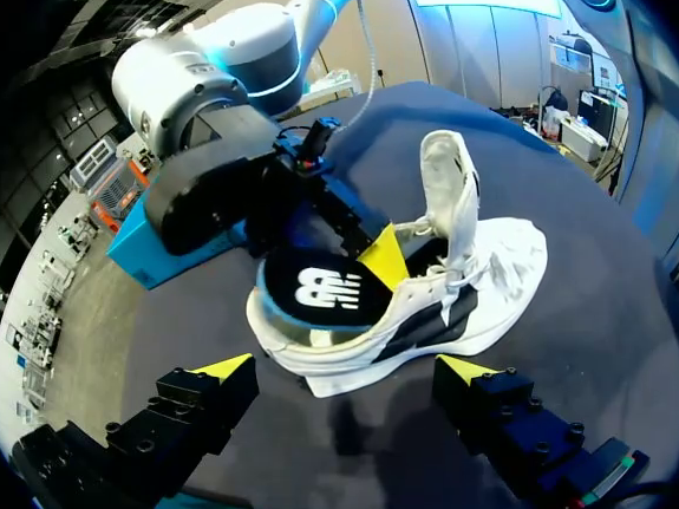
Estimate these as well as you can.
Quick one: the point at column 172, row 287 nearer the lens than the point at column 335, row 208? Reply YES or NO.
NO.
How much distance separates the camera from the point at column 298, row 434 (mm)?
199 mm.
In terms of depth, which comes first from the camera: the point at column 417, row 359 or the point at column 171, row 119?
The point at column 171, row 119.
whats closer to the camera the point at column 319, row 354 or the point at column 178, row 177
The point at column 178, row 177.
